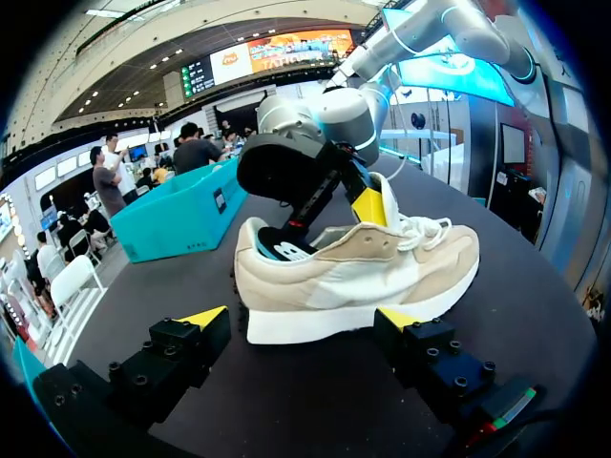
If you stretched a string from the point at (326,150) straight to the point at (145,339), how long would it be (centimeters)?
35.3 cm.
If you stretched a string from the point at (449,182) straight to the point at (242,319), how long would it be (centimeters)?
203.0 cm.
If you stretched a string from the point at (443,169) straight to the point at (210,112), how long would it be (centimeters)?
752.7 cm.
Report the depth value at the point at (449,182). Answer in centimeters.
150.9 cm.
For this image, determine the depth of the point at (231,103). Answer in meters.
5.838 m.
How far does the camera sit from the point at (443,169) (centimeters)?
151.3 cm.
